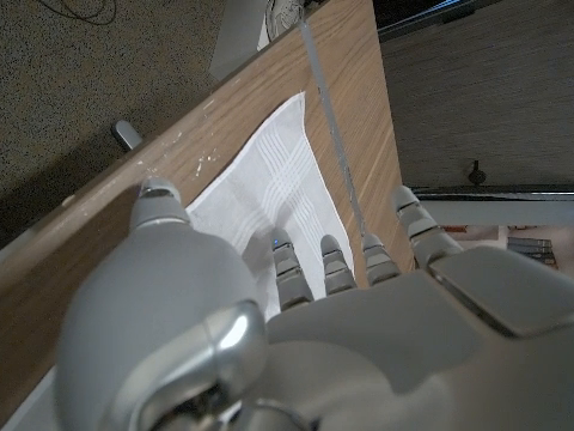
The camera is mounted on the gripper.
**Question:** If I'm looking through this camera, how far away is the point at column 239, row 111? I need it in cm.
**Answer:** 19.2 cm

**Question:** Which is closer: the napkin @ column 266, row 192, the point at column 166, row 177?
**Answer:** the point at column 166, row 177

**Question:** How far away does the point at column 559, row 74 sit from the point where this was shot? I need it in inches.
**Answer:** 45.5 in

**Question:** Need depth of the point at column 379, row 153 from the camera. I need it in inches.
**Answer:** 17.8 in

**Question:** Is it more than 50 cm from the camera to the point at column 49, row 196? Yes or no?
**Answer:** yes

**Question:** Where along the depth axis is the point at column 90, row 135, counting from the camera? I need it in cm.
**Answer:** 75.3 cm

